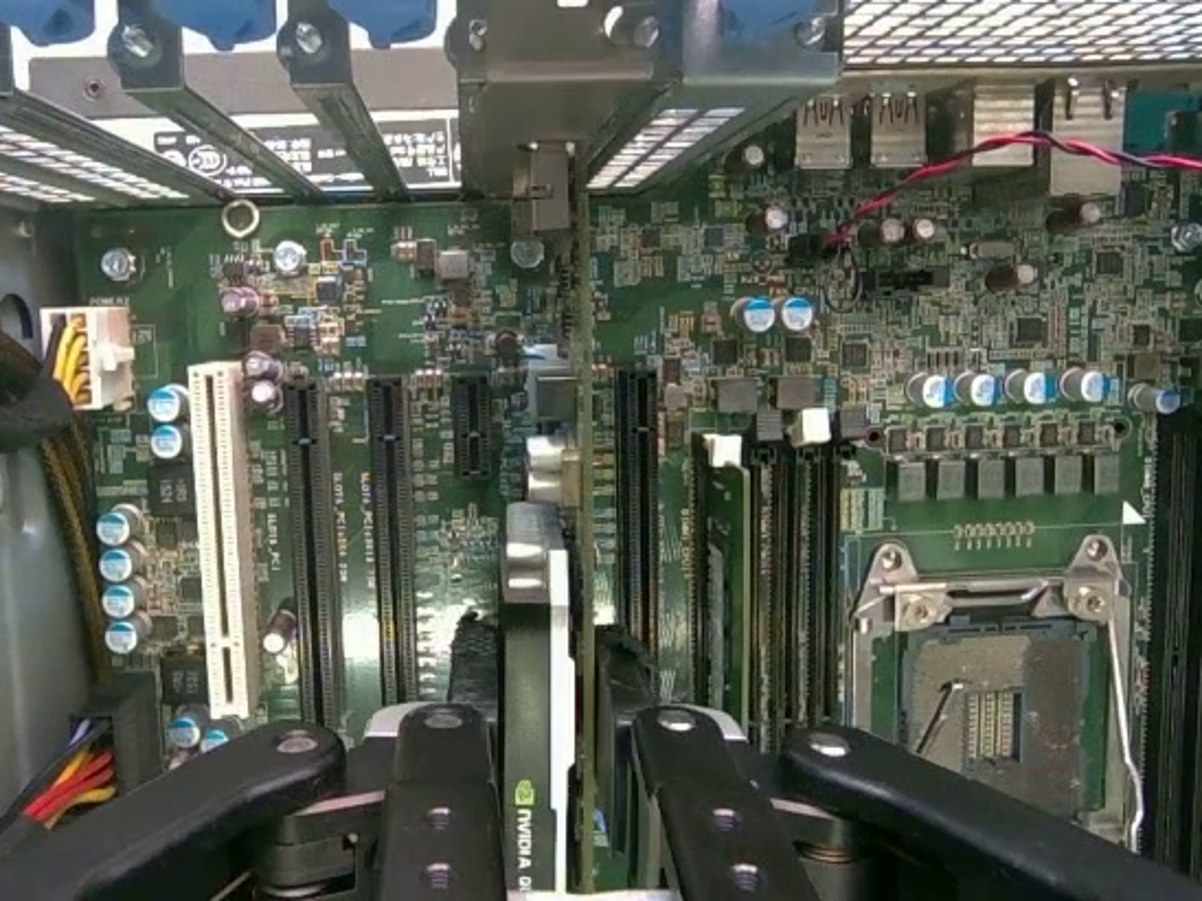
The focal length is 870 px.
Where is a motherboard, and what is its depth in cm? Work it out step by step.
Pixel: (858, 476)
Opposite edges: (140, 394), (1173, 508)
Apparent size = sqrt((1173 - 140)**2 + (508 - 394)**2) = 1039 px
Physical size ~ 27.0 cm
Depth = focal length * physical size / apparent size = 870 * 27.0 / 1039 = 22.6 cm
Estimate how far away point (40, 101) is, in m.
0.111
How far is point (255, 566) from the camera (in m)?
0.218
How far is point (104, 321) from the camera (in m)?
0.196
